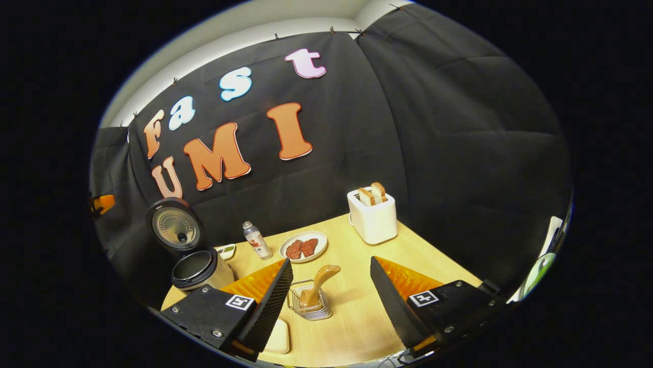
[request] Estimate how far from the lens the surface at (347, 162) is.
Options: 80.3 centimeters | 120.6 centimeters | 181.0 centimeters
[reply] 80.3 centimeters
[request] depth of the toaster @ (374, 220)
Options: 84.0 centimeters | 26.6 centimeters | 15.0 centimeters | 47.3 centimeters
[reply] 47.3 centimeters
[request] So how far away from us is the booth wall @ (459, 153) in this picture?
Options: 93.0 centimeters | 49.1 centimeters
[reply] 49.1 centimeters
[request] Using depth, how far is the surface at (315, 290) from the booth wall @ (459, 153)?
Options: 71.8 centimeters | 108.0 centimeters
[reply] 71.8 centimeters
